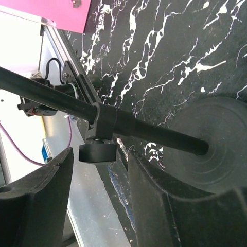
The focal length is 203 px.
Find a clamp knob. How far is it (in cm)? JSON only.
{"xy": [97, 152], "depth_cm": 13.3}
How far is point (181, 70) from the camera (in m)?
0.256
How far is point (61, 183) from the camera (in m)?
0.106
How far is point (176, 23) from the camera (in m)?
0.248
